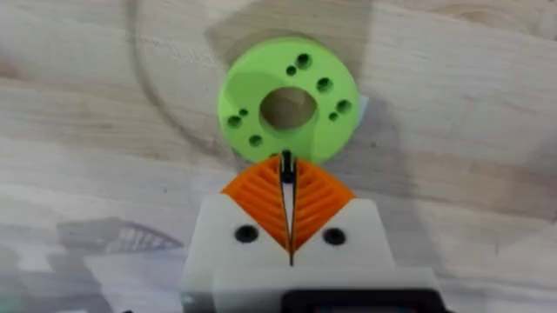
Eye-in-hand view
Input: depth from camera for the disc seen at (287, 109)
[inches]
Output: Relative to the camera, the disc seen at (287, 109) sits at a depth of 8.6 in.
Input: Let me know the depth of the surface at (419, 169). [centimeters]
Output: Seen from the camera, the surface at (419, 169) lies at a depth of 25.0 cm.
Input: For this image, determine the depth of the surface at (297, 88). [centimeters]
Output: From the lens, the surface at (297, 88) is about 21.0 cm away.
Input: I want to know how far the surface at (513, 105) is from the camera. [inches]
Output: The surface at (513, 105) appears at a camera distance of 8.8 in.
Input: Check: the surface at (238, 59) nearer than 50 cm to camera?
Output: yes
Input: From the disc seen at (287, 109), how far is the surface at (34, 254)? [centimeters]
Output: Measured in 3D, the distance from the disc seen at (287, 109) to the surface at (34, 254) is 27.3 cm.
